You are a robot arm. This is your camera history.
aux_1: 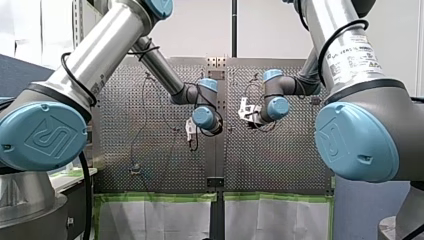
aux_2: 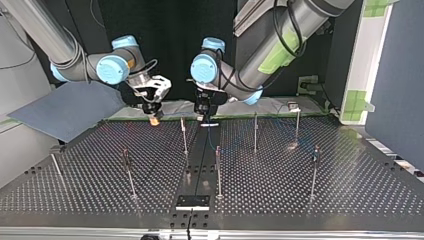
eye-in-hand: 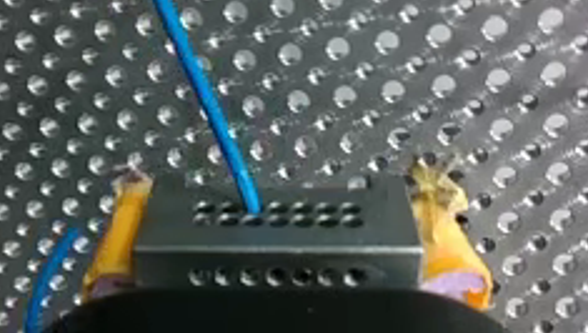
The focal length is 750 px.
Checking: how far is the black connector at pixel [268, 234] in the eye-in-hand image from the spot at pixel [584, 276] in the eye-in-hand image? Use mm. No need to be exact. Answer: It comes to 238 millimetres.
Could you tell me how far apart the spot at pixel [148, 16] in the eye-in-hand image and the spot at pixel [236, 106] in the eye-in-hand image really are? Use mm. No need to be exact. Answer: Around 53 millimetres.
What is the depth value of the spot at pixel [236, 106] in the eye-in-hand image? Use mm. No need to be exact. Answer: 322 millimetres.
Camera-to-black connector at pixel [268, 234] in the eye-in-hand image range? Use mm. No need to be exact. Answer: I'd estimate 112 millimetres.
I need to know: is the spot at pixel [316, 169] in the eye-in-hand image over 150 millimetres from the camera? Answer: yes
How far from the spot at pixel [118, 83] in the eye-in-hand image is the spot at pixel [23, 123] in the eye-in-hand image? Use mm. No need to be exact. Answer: I get 55 millimetres.
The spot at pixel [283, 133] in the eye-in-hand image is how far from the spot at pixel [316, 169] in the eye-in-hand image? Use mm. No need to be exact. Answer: I get 21 millimetres.
